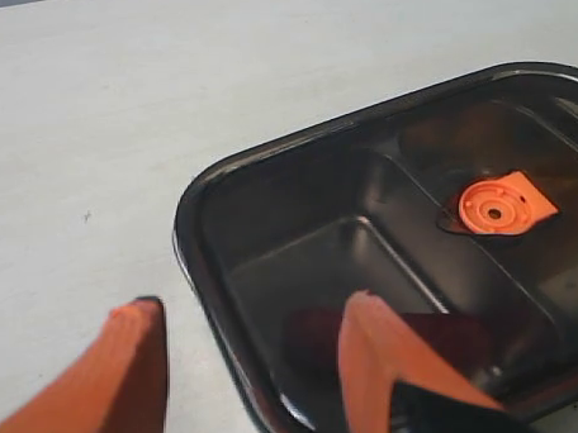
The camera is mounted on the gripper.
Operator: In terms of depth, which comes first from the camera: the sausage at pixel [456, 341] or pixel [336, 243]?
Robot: The sausage at pixel [456, 341].
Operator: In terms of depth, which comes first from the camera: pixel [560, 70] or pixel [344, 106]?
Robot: Pixel [560, 70].
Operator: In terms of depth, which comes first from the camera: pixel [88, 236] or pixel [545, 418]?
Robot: Pixel [545, 418].
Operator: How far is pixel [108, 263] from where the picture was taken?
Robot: 34.0cm.
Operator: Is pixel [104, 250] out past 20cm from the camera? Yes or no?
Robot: Yes.
